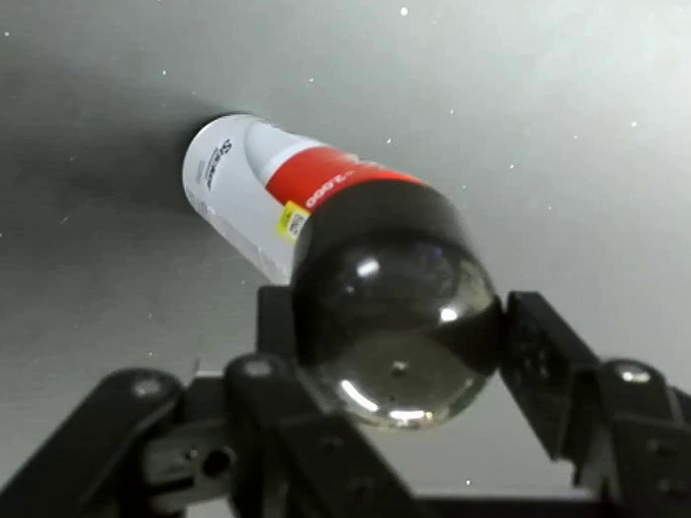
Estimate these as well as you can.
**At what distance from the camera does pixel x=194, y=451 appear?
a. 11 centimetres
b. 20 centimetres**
a

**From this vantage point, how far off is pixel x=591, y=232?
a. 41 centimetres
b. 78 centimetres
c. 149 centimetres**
a

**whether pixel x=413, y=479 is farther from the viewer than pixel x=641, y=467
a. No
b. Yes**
b

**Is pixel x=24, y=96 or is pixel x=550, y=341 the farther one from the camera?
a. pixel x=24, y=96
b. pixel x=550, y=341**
a

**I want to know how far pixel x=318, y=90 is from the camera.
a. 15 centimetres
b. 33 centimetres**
b

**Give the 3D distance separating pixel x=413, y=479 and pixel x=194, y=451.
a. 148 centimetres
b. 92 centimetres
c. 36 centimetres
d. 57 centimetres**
c

